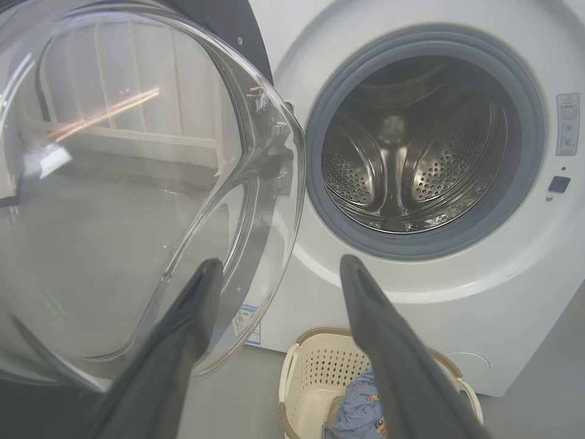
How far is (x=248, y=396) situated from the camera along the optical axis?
57.7 cm

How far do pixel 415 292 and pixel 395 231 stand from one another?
0.110 metres

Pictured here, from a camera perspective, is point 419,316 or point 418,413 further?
point 419,316

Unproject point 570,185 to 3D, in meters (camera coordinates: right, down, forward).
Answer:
(0.375, -0.047, 0.401)

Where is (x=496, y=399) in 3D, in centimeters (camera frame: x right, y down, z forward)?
(40.7, 36.1, 60.2)

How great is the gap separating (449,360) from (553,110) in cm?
41.6

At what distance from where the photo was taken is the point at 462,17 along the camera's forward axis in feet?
1.116

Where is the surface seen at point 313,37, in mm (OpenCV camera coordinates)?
(26, -231, 375)

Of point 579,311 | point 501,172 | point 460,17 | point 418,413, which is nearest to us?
point 418,413

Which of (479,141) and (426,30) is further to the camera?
(479,141)

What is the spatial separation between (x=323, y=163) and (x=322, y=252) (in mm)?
154

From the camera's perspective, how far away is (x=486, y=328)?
513mm

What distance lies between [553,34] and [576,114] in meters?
0.103

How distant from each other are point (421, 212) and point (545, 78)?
10.00 inches

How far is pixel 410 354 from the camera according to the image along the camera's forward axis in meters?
0.071

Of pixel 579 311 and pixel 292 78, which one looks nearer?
pixel 292 78

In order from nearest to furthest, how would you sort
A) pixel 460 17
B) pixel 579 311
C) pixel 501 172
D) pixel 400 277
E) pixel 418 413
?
pixel 418 413, pixel 460 17, pixel 501 172, pixel 400 277, pixel 579 311

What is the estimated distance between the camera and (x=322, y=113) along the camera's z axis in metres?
0.418

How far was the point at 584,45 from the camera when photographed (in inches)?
12.73

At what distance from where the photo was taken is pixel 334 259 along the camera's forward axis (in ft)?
1.717

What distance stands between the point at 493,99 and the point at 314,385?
1.864 ft

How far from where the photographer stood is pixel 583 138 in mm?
372

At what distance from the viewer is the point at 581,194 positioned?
39.8cm
